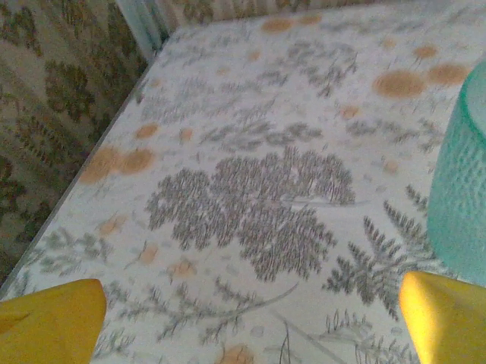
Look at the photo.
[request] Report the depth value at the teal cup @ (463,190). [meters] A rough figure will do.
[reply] 0.11 m
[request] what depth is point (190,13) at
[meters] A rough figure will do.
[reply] 0.44 m
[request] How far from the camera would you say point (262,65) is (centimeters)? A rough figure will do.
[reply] 32 cm
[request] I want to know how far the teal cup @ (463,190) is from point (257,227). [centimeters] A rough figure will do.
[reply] 12 cm
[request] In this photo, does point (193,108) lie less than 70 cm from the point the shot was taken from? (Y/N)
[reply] Y
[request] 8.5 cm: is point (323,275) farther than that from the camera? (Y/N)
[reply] Y
